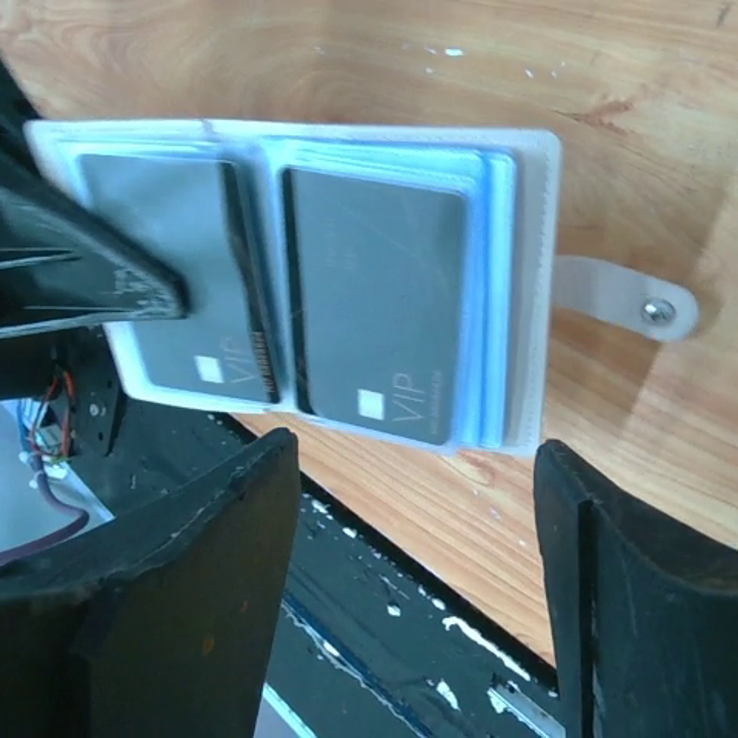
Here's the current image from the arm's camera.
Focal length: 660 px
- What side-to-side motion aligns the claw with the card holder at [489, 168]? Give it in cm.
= 1.8 to the right
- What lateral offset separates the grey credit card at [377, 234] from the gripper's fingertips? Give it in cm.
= 1.2 to the left
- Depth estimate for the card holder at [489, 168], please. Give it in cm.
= 16.7
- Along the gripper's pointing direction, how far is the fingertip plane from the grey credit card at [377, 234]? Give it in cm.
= 6.3
